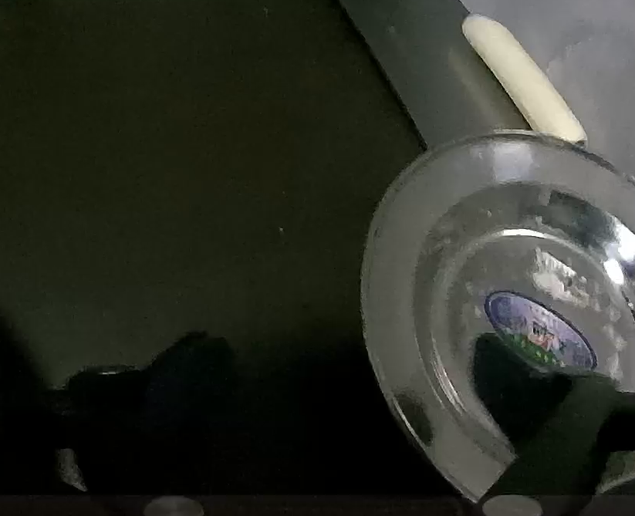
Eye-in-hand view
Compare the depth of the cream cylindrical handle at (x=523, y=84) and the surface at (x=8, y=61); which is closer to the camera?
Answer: the surface at (x=8, y=61)
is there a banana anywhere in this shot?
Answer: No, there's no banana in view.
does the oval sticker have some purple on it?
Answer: Yes, purple with some green.
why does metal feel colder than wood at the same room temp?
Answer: Metal conducts heat away from your skin faster than wood does.
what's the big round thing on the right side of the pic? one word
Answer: Plate
